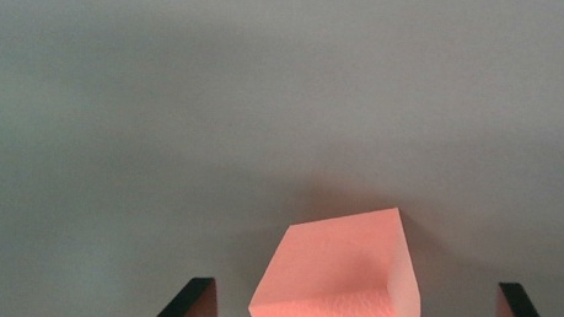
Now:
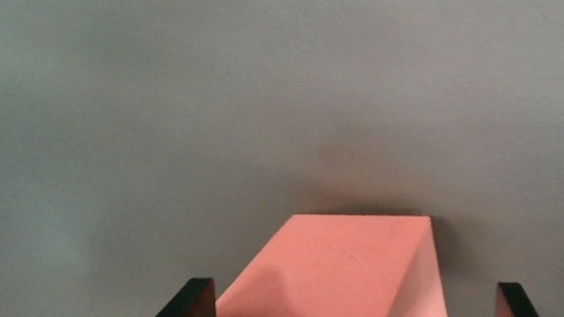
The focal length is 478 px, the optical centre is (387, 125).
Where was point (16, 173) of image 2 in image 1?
[52, 205]
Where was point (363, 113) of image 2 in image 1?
[340, 133]
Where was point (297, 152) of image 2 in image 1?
[290, 168]
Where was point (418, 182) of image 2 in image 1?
[387, 182]
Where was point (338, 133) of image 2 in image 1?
[322, 149]
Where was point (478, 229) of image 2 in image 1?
[437, 215]
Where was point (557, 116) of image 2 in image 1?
[487, 123]
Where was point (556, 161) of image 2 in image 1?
[490, 157]
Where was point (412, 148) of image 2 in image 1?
[380, 156]
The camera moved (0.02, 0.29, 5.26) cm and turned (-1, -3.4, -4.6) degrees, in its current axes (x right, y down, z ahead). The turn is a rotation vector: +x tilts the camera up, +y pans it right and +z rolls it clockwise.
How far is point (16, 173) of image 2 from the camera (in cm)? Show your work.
In image 1: (52, 205)
Lens distortion: small
Without the rotation = (52, 205) rotated by (1, 3.4, 4.6) degrees = (89, 169)
Shift in x = 89 - 16 = 73 px
Pixels from centre = 89 - 387 = -298 px
Depth = (focal length * move right - pixels from centre * move ahead) / shift = (478 * 0.02 - (-298) * 5.26) / 73 = (9.56 - (-1567.48)) / 73 = 1577.04 / 73 = 21.6 cm
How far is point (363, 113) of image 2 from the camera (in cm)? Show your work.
In image 1: (340, 133)
Lens distortion: small
Without the rotation = (340, 133) rotated by (1, 3.4, 4.6) degrees = (368, 122)
Shift in y = 122 - 113 = 9 px, too small to triangulate
Estimated depth ~ 18.1 cm
